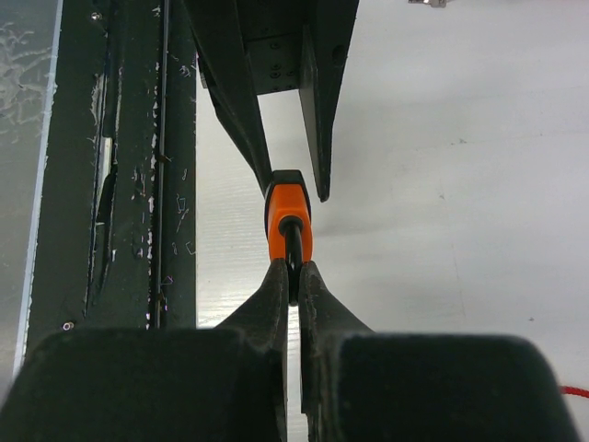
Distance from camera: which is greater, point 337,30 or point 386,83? point 386,83
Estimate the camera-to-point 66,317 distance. approx. 33.6 centimetres
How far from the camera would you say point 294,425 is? approx. 30.3 centimetres
